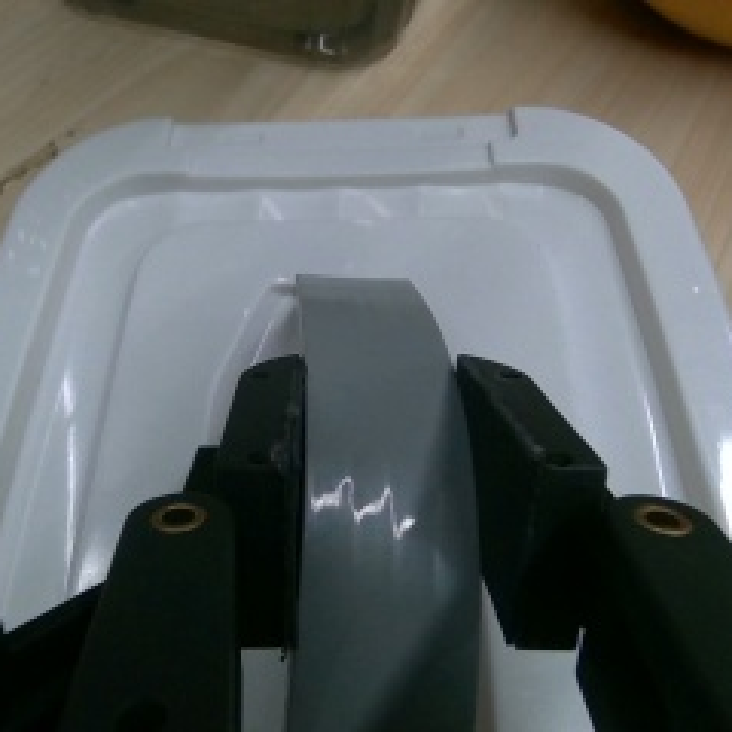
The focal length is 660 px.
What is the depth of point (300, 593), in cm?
8.2
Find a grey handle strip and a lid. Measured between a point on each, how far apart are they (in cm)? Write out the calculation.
Grey handle strip: pixel (382, 459), depth ≈ 9.1 cm
Lid: pixel (617, 288), depth ≈ 17.7 cm
Gap in the image plane ≈ 7.9 cm
Depth gap = 17.7 - 9.1 = 8.6 cm
Total distance = sqrt(gap in the image plane^2 + depth gap^2) = sqrt(7.9^2 + 8.6^2) = 11.7 cm
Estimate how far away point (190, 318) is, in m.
0.17
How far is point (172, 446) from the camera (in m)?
0.15
